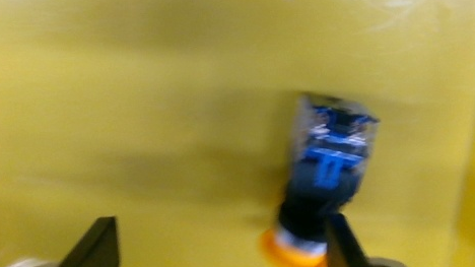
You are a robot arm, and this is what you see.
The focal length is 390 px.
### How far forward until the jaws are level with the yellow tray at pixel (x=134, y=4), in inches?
1.7 in

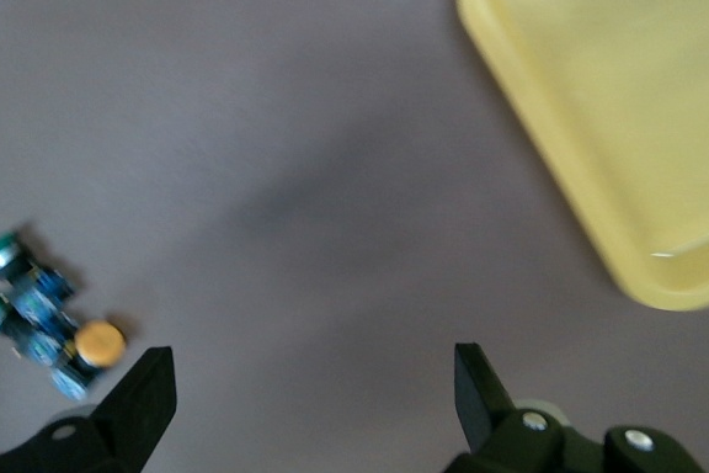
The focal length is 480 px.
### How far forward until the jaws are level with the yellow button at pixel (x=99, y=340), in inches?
9.5 in

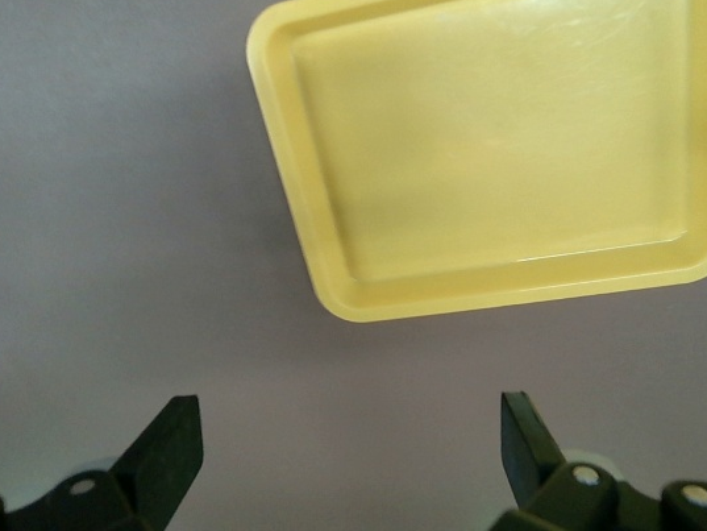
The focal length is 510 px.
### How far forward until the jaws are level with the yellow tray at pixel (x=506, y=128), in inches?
9.5 in

